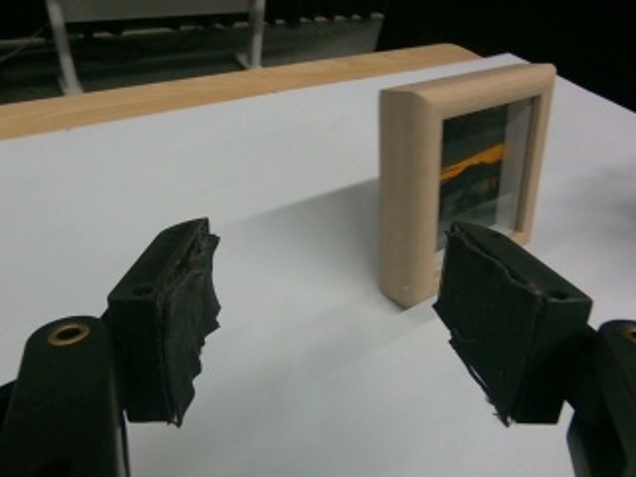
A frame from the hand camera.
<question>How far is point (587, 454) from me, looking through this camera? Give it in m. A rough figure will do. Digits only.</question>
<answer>0.07</answer>
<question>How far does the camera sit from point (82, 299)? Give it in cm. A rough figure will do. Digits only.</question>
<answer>23</answer>
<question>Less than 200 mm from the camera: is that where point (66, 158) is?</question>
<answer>No</answer>
